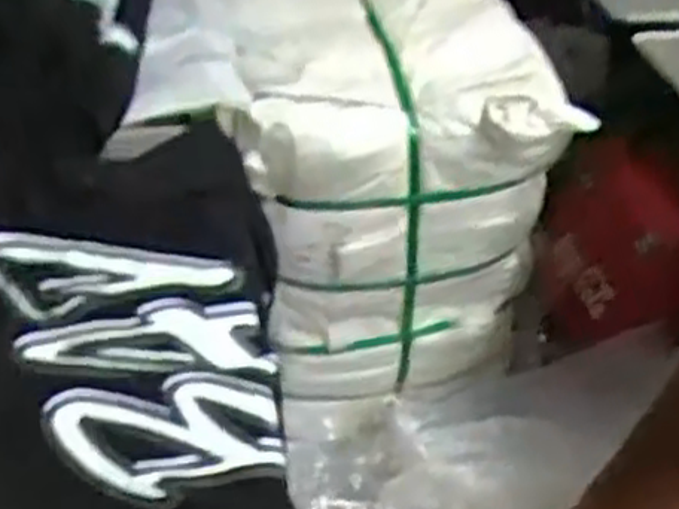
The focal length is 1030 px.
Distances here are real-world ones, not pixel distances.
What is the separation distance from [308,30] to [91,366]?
837mm

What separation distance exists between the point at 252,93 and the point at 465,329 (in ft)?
2.027

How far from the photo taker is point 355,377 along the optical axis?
5.912 feet

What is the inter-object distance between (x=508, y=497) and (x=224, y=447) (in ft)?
3.060

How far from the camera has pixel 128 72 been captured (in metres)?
1.319

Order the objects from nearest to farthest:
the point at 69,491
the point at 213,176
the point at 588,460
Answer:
the point at 69,491 < the point at 213,176 < the point at 588,460

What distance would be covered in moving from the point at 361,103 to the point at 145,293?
68.0 centimetres

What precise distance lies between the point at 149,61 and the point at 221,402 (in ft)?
2.112

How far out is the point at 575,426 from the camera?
1.679 meters

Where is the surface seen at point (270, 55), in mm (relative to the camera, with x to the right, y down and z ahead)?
(-96, -279, 1477)

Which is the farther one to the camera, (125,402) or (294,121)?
(294,121)

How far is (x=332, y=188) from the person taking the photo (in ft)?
5.046

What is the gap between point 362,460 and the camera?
1.789 m

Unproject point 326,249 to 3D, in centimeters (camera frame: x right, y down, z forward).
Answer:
(-1.9, -0.8, 160.3)

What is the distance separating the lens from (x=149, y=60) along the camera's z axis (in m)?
1.356

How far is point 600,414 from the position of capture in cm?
168.7

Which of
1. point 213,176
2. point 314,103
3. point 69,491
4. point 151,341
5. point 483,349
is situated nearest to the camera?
point 69,491

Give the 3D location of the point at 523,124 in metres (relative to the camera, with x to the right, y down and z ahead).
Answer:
(0.284, -0.201, 1.583)

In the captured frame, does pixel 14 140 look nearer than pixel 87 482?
No

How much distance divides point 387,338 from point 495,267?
22.2 cm

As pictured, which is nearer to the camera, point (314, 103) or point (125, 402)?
point (125, 402)

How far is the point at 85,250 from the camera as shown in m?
0.982

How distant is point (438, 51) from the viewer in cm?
168.3
